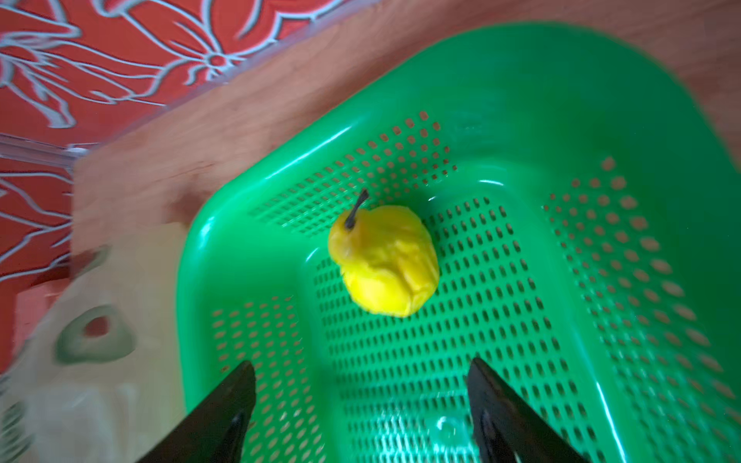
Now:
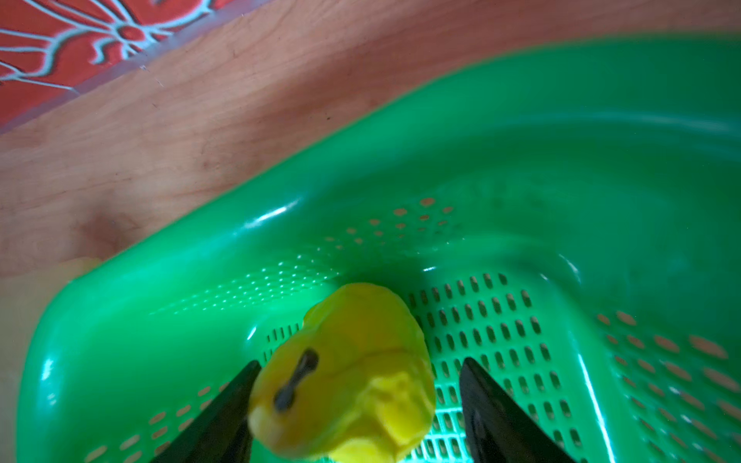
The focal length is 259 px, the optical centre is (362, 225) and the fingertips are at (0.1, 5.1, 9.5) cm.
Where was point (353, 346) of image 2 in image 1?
[385, 220]
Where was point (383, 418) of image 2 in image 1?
[403, 268]
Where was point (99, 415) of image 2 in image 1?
[219, 289]
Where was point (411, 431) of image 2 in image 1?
[422, 282]
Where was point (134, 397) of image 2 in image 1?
[236, 286]
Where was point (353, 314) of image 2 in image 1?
[386, 211]
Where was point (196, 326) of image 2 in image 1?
[274, 246]
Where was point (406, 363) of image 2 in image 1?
[418, 240]
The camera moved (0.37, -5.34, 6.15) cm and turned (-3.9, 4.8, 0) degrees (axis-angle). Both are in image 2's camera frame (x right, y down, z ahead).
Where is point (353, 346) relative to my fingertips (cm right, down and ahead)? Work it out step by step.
Same point in image 1: (385, 220)
Lens distortion: small
With the camera's turn undone = (385, 220) rotated by (3.9, -4.8, 0) degrees = (363, 202)
Shift in y = 202 − 346 = -144 px
Pixels from centre = 202 − 225 = -23 px
Depth = (focal length × move down − pixels from centre × move ahead) / shift = (259 × (-5.34) − (-23) × 6.15) / (-144) = (-1383.06 − (-141.45)) / (-144) = -1241.61 / (-144) = 8.6 cm
Right of the camera ≈ -0.3 cm
Down from the camera ≈ 3.8 cm
From the fingertips = (right, down, depth) − fingertips = (-0.3, 3.8, 8.6) − (0.1, 5.1, 9.5) = (-0.4, -1.3, -0.9) cm
Between the fingers? maybe
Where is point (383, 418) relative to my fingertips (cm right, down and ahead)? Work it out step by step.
Same point in image 1: (403, 268)
Lens distortion: small
With the camera's turn undone = (403, 268) rotated by (3.9, -4.8, 0) degrees = (381, 250)
Shift in y = 250 − 418 = -168 px
Pixels from centre = 250 − 225 = 25 px
Depth = (focal length × move down − pixels from centre × move ahead) / shift = (259 × (-5.34) − 25 × 6.15) / (-168) = (-1383.06 − 153.75) / (-168) = -1536.81 / (-168) = 9.1 cm
Right of the camera ≈ 0.7 cm
Down from the camera ≈ 6.3 cm
From the fingertips = (right, down, depth) − fingertips = (0.7, 6.3, 9.1) − (0.1, 5.1, 9.5) = (0.6, 1.2, -0.4) cm
Between the fingers? yes
